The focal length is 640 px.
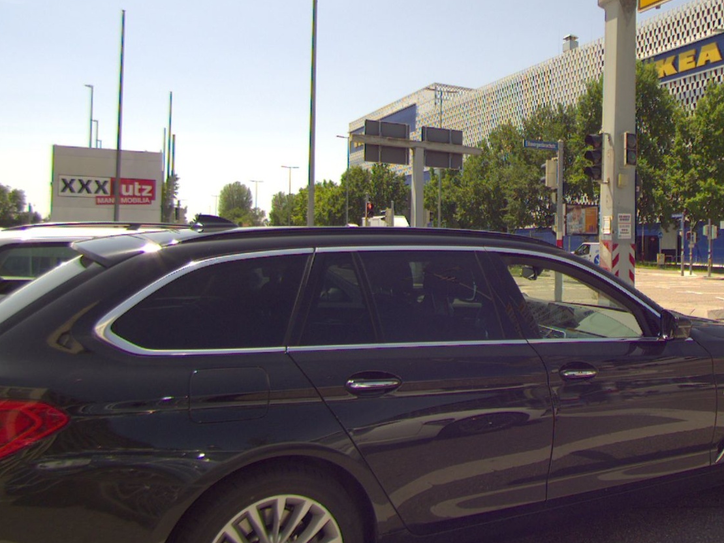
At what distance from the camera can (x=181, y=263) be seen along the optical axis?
7.91 feet

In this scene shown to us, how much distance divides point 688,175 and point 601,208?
44.1m

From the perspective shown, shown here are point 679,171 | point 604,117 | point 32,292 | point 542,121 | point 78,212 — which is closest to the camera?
point 32,292

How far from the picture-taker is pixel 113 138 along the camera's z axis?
1180 inches

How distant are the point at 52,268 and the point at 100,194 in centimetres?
3524

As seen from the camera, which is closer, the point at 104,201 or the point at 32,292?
the point at 32,292

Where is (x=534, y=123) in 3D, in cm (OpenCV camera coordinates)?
(2029, -1679, 7281)

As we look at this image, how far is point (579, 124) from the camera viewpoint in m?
62.7

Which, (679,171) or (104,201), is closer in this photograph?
(104,201)

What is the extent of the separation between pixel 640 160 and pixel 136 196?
1602 inches

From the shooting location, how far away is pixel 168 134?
54681 mm

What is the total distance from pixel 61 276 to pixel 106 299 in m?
0.18

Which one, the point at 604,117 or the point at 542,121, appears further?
the point at 542,121

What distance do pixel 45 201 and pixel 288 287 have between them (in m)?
35.8

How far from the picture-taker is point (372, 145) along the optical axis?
27795 millimetres

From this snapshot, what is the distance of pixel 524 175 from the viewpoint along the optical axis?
221 ft

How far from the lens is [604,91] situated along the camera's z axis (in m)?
10.8

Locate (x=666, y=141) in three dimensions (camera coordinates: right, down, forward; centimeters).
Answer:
(2925, -1191, 5769)

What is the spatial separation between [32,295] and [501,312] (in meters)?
2.64

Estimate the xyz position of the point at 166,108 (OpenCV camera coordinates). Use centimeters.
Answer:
(-1318, -1079, 4608)

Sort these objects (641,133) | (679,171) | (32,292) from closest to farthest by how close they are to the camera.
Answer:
(32,292) → (679,171) → (641,133)

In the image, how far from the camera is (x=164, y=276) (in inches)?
92.7

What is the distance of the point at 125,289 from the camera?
2324 millimetres
